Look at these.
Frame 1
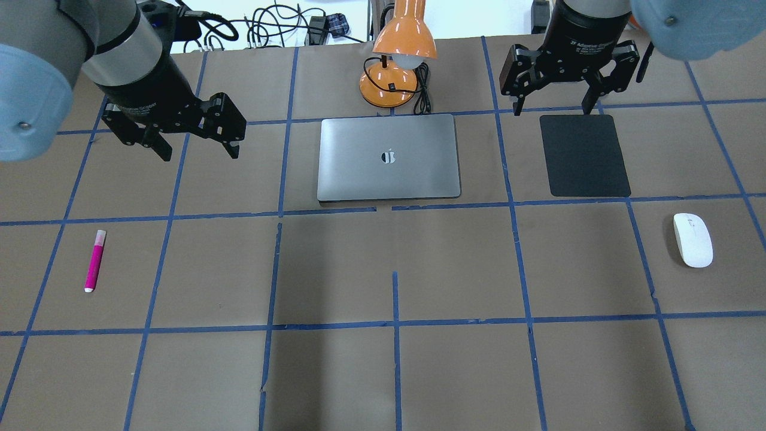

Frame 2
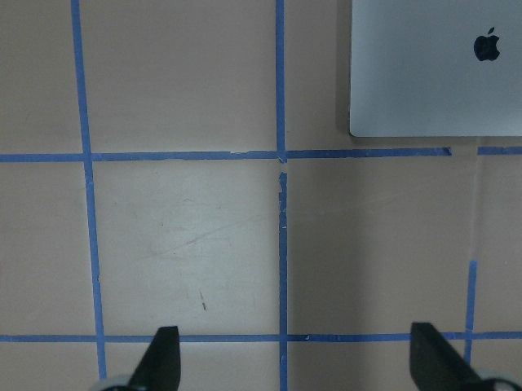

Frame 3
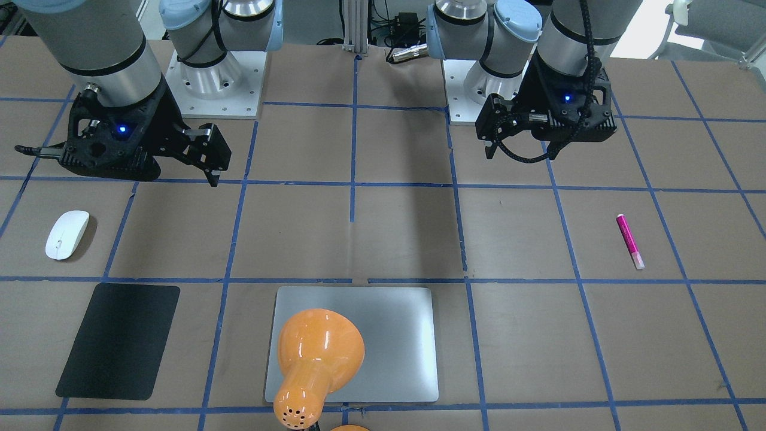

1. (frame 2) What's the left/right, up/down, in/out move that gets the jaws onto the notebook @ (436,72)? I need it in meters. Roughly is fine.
Right 0.19 m, then up 0.17 m, then forward 0.29 m.
